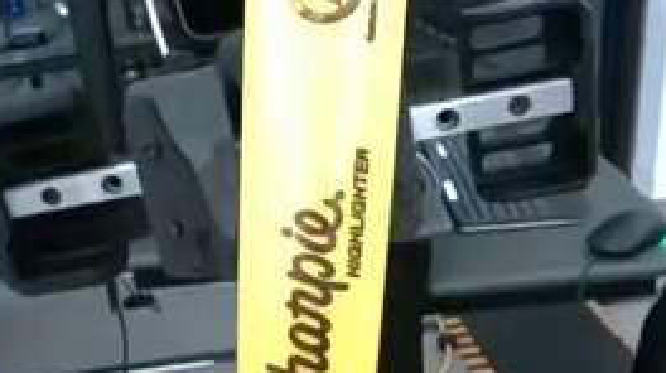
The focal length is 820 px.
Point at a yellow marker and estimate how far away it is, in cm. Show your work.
Position in the image: (319, 215)
Endpoints: (238, 287), (384, 292)
Apparent size = √((384 − 238)² + (292 − 287)²) = 146 px
Actual size ≈ 1.6 cm
Distance from the camera = focal length × actual size ÷ apparent size = 820 × 1.6 ÷ 146 = 9.0 cm
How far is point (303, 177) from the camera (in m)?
0.083
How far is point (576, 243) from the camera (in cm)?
105.2
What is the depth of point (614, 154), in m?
3.341
